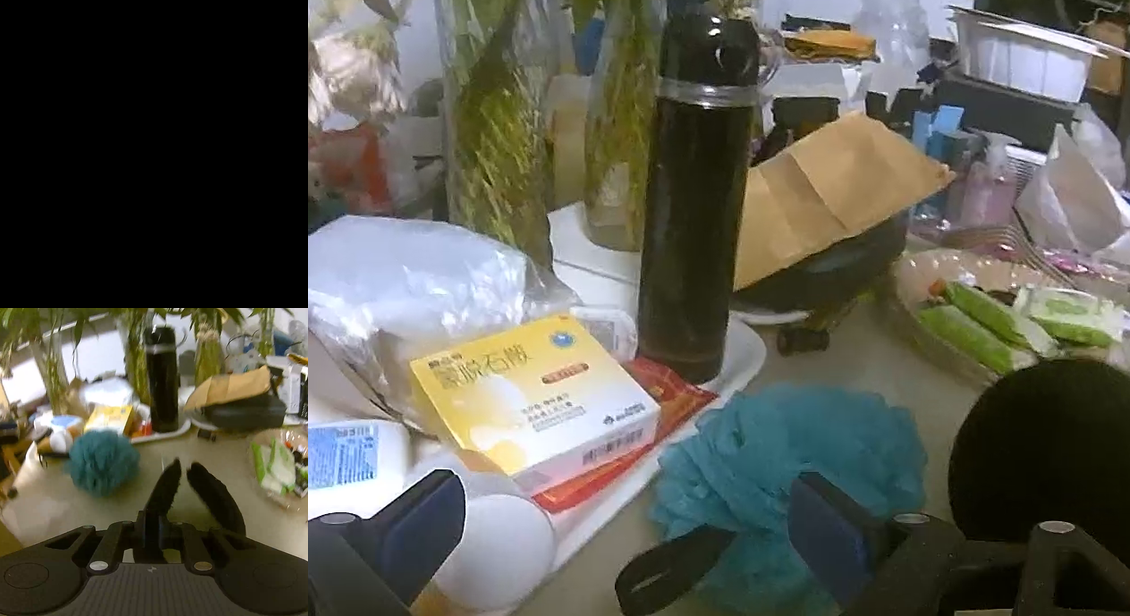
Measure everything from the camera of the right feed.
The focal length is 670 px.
### At what distance from the camera does the white tray at (744, 351) appear?
47.5 cm.

### Which is the closer of the two, the yellow medicine box at (534, 400) or the brown paper bag at (838, 181)?
The yellow medicine box.

### For my lab report, what is the width of the black thermos at (694, 200)?
6.1 cm.

### What's the z-distance of the black thermos at (694, 200) from the camera?
40.1 cm.

